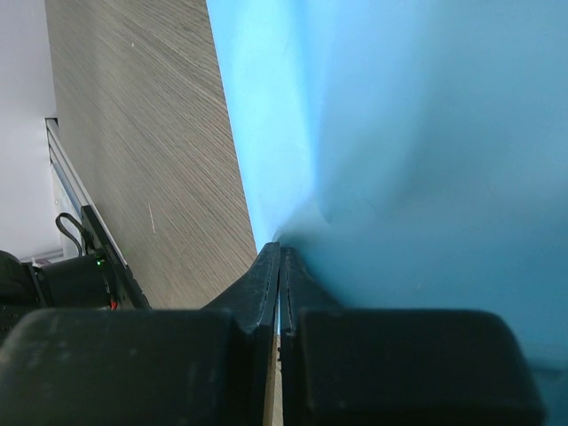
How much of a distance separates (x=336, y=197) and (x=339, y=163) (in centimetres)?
1.2

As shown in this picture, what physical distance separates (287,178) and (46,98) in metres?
0.55

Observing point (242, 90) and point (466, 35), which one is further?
point (242, 90)

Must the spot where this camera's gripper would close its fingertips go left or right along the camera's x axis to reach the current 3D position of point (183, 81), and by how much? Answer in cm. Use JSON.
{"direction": "left", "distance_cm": 5.4}

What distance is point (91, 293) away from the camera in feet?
1.17

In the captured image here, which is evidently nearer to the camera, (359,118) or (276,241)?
(359,118)

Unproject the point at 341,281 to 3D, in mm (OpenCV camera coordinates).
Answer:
(21, 26, 131)

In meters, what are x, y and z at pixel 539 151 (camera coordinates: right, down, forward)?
(0.058, -0.014, 0.079)

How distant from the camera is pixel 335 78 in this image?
0.377 feet

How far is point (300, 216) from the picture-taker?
0.462 feet

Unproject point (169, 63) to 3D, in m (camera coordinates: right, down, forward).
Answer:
(-0.067, -0.086, 0.200)

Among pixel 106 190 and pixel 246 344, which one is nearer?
pixel 246 344

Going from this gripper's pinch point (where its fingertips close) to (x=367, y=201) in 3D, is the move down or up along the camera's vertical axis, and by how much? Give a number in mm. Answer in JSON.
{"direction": "up", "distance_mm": 22}

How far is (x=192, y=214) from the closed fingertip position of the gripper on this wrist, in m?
0.09

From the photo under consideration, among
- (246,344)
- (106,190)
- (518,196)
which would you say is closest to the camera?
(246,344)

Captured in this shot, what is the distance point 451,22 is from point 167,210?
0.21 metres

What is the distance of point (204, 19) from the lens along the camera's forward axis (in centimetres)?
16.5

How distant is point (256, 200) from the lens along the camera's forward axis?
0.16m

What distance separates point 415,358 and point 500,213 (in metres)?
0.07

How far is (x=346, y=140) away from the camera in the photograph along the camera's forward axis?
11.8 cm

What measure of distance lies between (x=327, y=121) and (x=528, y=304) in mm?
80

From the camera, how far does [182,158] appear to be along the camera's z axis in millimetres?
212

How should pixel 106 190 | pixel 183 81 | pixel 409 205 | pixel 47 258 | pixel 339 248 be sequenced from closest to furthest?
pixel 409 205
pixel 339 248
pixel 183 81
pixel 106 190
pixel 47 258

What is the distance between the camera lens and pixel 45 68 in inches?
19.52

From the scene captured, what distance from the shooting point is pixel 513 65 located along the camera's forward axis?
79 mm

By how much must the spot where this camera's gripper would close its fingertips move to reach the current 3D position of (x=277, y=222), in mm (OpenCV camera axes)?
(-1, -14, 2)

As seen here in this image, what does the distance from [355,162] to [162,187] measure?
168 millimetres
